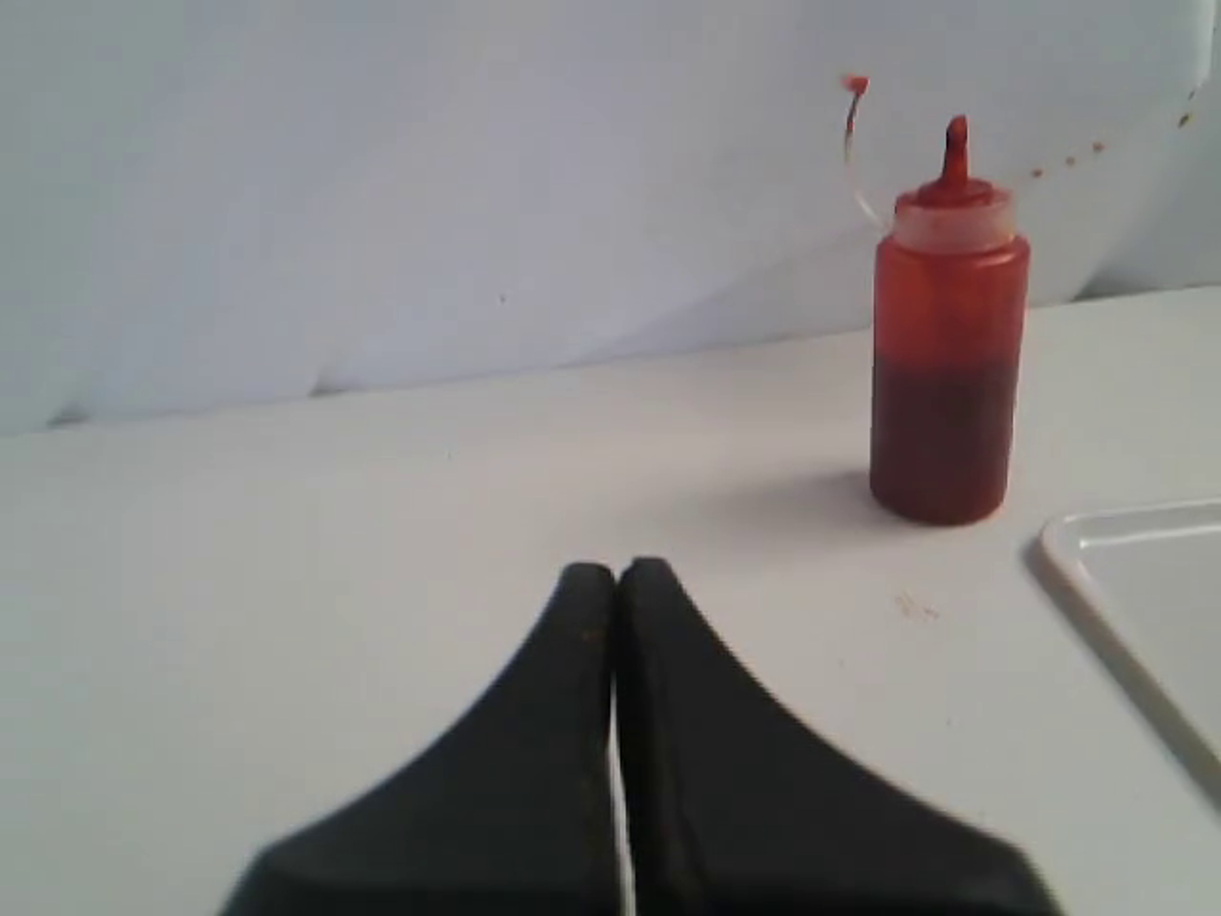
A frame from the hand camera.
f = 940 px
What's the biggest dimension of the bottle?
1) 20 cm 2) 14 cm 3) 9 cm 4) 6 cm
1
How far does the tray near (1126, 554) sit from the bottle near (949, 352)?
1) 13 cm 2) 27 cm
1
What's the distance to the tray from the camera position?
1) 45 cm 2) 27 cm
1
